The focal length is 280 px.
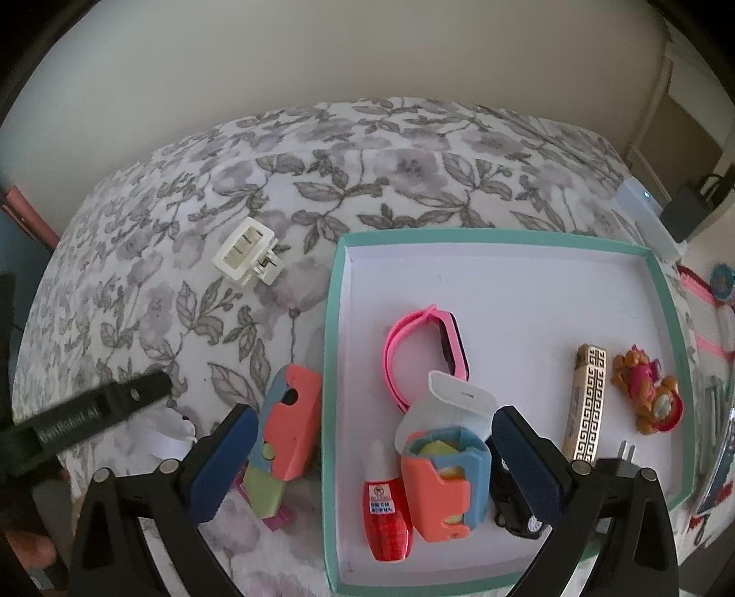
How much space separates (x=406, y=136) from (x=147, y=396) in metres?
0.35

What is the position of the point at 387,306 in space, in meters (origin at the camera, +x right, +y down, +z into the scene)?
(0.010, -0.012, 0.196)

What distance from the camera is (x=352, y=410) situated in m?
0.17

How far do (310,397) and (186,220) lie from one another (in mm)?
274

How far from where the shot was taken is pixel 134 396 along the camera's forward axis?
11.1cm

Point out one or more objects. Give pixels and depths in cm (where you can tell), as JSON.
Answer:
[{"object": "coral-and-blue block", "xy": [443, 482], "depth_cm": 10.9}, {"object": "white charger cube", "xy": [453, 400], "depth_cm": 12.2}, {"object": "pink watch", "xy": [430, 342], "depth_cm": 18.2}, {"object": "black plug", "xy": [618, 464]}]

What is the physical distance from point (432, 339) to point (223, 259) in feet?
0.56

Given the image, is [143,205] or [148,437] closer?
[148,437]

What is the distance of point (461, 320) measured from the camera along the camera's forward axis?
0.612 feet

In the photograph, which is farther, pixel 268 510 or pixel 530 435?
pixel 268 510

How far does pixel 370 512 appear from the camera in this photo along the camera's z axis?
130mm

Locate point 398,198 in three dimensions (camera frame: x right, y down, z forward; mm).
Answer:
(24, -113, 237)

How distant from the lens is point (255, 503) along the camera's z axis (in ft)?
0.45

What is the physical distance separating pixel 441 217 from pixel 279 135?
0.27 meters

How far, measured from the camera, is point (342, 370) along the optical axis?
18.1 centimetres

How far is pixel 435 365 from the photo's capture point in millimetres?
177

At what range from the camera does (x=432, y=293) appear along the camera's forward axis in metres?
0.20

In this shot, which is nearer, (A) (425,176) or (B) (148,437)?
(B) (148,437)
